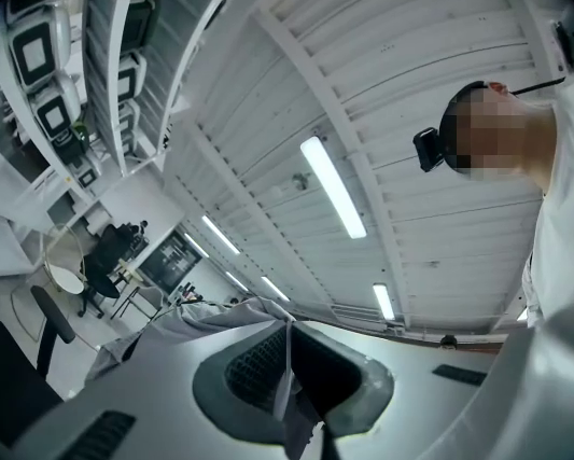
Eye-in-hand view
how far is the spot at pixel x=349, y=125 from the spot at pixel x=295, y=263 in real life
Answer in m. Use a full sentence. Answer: Going straight from the spot at pixel x=295, y=263 to the spot at pixel x=349, y=125 covers 2.69 meters.
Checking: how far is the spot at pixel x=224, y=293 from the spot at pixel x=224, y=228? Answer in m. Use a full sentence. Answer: As the crow flies, the spot at pixel x=224, y=293 to the spot at pixel x=224, y=228 is 1.87 meters.
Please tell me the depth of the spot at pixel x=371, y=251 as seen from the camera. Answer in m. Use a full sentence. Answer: From where the picture was taken, the spot at pixel x=371, y=251 is about 2.31 meters away.
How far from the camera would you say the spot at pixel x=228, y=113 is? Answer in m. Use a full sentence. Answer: The estimated depth of the spot at pixel x=228, y=113 from the camera is 1.91 meters.
